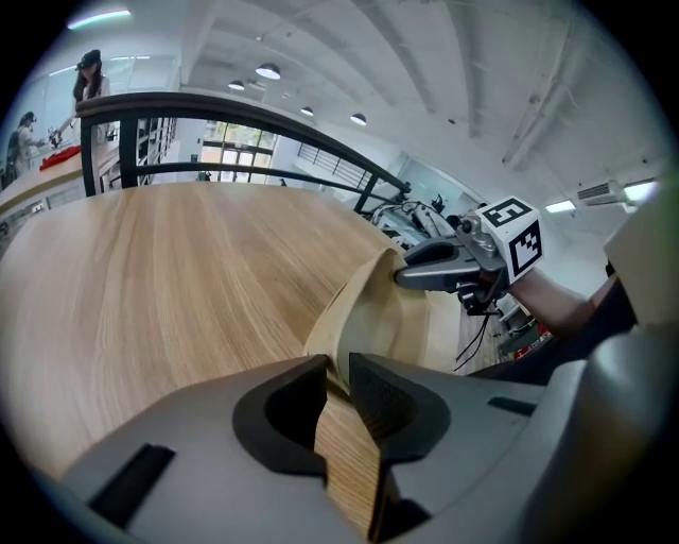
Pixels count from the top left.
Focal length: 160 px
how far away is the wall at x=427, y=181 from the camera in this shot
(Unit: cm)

473.1 cm

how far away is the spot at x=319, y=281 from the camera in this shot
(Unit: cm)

28.9 cm

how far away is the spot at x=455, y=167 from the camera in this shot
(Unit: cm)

368.4 cm

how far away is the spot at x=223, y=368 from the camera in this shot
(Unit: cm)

12.9 cm

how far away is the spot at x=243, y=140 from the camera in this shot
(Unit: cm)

500.1 cm

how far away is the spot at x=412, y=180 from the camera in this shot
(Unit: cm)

500.1 cm

